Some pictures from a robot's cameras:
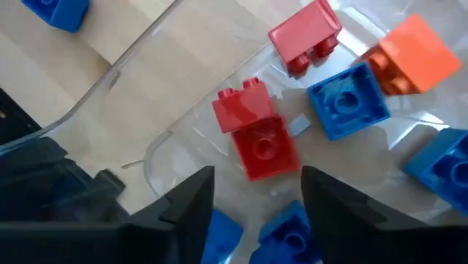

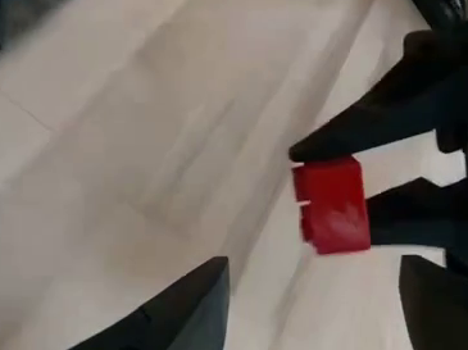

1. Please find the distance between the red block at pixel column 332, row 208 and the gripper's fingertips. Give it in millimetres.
~41 mm
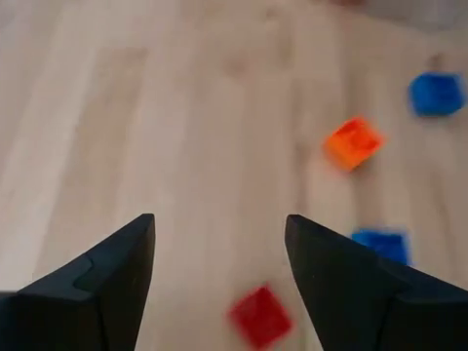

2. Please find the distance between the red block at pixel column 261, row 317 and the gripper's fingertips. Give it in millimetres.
~117 mm
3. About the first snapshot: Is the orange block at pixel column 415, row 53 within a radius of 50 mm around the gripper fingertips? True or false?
false
